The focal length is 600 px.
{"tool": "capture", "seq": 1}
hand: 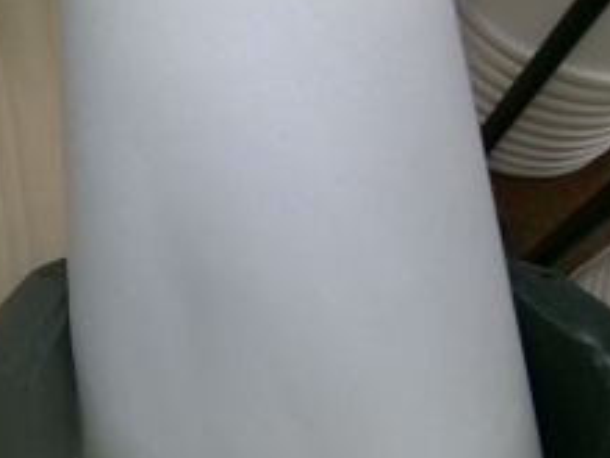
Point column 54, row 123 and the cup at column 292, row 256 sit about 0.160 metres from each other.
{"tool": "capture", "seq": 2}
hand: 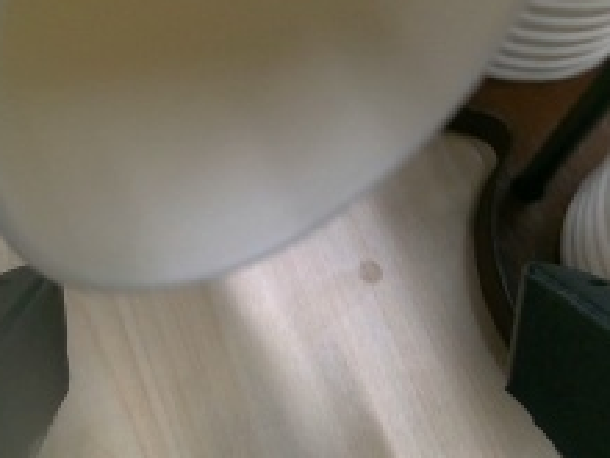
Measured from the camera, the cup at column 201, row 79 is 0.100 metres away.
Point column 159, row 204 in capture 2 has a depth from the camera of 0.088 metres.
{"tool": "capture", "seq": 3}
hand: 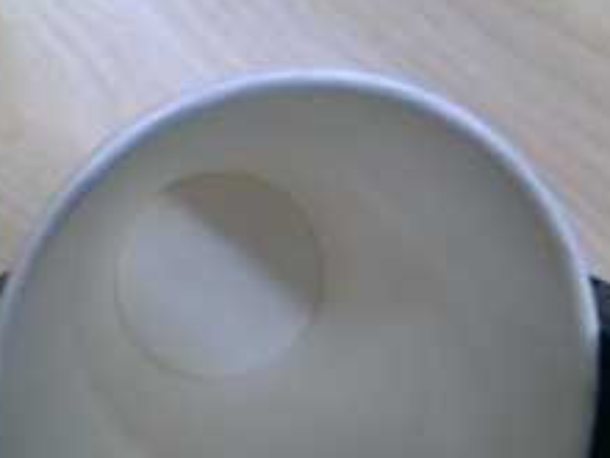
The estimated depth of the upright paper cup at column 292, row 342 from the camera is 0.132 metres.
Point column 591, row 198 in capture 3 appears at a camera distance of 0.183 metres.
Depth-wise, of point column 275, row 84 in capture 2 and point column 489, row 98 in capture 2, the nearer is point column 275, row 84 in capture 2.
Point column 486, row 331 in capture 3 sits 0.088 metres from the camera.
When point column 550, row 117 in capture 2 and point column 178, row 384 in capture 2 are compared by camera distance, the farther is point column 550, row 117 in capture 2.
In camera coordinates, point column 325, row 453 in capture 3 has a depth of 0.096 metres.
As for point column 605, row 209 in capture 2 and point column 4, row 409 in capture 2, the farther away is point column 605, row 209 in capture 2.
